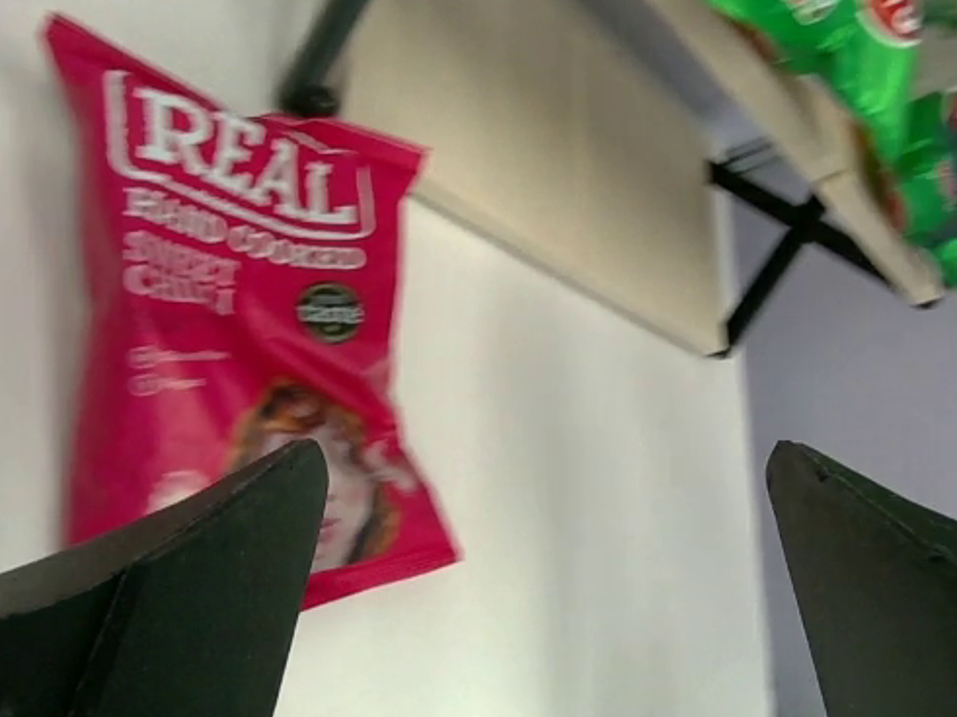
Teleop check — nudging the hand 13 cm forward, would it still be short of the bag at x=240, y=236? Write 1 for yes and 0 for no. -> 1
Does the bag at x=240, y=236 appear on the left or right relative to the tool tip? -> left
